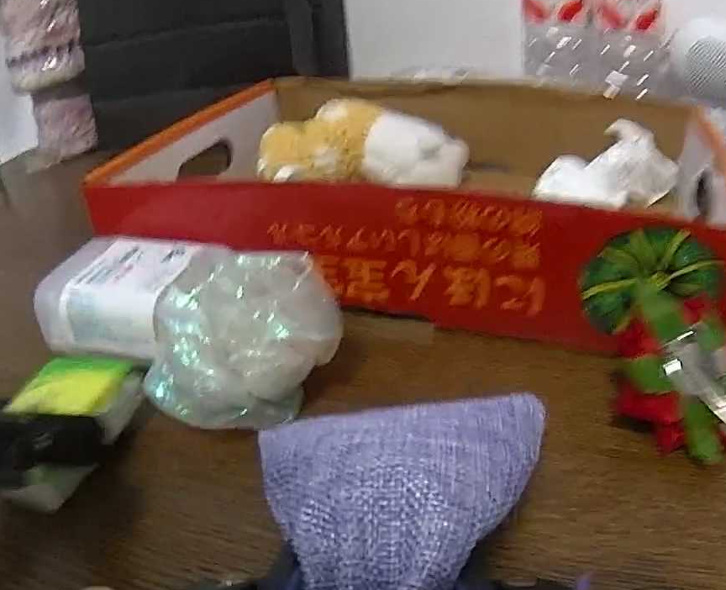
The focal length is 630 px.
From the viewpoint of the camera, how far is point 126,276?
27.6cm

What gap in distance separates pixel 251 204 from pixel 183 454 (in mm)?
116

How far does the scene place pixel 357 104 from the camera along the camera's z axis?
0.439 meters

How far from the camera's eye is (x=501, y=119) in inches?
17.59

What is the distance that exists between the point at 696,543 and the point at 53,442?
20.6 centimetres

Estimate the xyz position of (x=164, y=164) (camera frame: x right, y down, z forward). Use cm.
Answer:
(-12.4, -8.6, 37.7)

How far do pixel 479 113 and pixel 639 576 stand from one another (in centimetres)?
36.0

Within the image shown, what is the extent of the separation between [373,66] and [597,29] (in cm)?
23.8

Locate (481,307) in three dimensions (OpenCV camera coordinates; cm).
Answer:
(5.2, 0.5, 27.4)

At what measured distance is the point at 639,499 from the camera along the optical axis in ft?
0.635

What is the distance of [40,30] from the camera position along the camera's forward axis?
588 millimetres

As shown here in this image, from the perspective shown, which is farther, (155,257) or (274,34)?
(274,34)

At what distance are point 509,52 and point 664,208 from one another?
0.261 meters

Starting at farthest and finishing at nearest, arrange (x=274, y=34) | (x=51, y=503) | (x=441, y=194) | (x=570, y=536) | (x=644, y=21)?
(x=274, y=34)
(x=644, y=21)
(x=441, y=194)
(x=51, y=503)
(x=570, y=536)

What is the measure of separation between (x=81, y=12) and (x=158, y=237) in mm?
427

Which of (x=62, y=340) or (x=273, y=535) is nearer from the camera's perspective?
(x=273, y=535)

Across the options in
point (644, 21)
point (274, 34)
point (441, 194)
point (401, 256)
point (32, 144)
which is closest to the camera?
point (441, 194)

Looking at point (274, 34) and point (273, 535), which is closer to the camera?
point (273, 535)

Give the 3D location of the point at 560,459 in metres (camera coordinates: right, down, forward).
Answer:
(0.072, 0.058, 0.214)

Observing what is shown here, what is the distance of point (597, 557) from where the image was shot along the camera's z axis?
176 mm

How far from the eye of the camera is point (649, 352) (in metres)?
0.211

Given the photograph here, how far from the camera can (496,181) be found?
0.447 metres

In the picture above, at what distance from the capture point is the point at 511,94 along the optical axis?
43.6 centimetres
